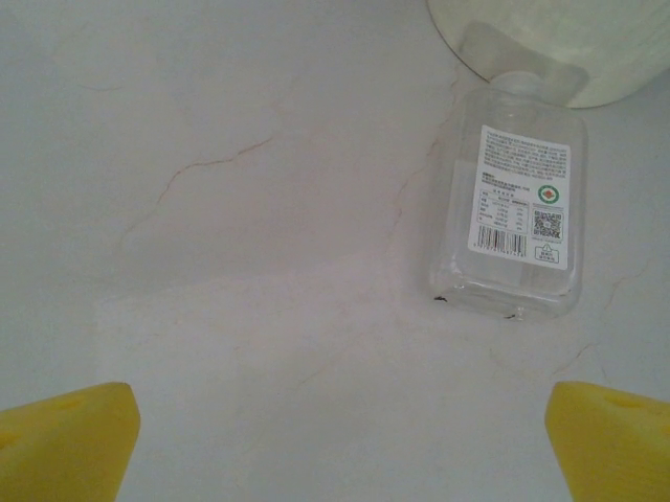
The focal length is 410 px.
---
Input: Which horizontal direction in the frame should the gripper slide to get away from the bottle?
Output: left
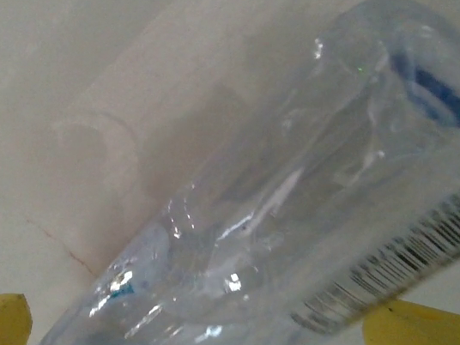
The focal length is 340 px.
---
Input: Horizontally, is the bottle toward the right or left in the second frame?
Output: right
